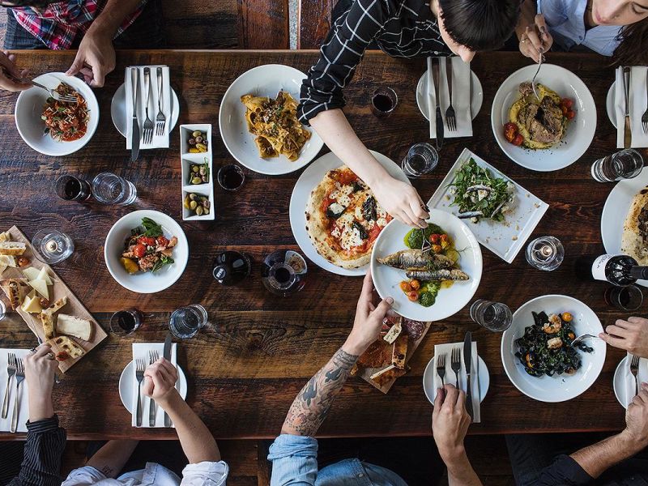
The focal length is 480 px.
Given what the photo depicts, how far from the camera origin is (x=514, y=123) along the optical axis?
2289 mm

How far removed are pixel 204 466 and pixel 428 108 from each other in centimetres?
199

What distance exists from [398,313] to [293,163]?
866 millimetres

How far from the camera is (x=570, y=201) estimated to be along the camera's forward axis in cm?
232

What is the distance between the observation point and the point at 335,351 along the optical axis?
230cm

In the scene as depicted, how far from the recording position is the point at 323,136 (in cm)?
207

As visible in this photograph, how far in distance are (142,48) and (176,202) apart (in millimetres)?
1059

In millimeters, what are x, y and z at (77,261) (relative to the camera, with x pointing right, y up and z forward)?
(-1191, -88, 2330)

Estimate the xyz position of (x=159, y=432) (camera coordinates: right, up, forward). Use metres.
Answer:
(-0.78, -0.91, 2.30)

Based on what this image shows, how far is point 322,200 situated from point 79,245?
1.20m

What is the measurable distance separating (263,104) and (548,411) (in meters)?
2.02

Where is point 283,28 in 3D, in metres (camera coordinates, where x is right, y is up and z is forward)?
(-0.22, 1.19, 2.66)

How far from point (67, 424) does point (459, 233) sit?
2.07m

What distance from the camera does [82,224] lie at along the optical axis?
233cm

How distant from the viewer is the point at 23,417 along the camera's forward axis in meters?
2.28

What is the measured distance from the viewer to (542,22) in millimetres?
2160

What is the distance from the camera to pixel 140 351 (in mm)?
2279

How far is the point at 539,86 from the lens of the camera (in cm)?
229
